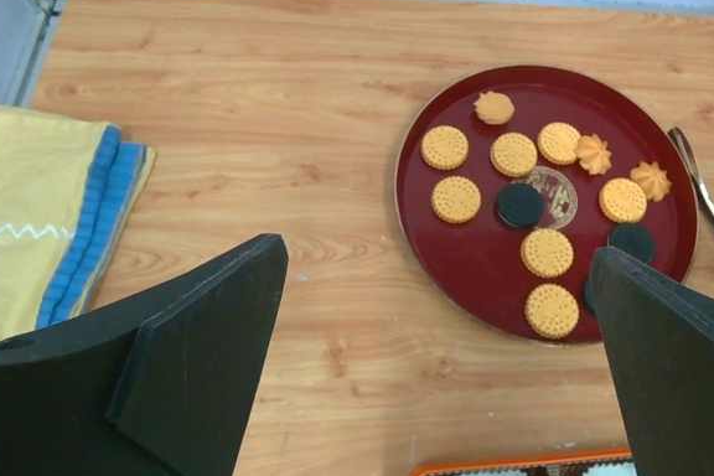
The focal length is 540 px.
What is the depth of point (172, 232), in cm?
49.1
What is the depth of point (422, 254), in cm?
50.1
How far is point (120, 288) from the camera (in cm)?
46.5
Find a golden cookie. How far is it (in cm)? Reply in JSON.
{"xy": [550, 306], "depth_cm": 48.2}
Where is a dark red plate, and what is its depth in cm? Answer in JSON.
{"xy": [466, 253], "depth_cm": 50.7}
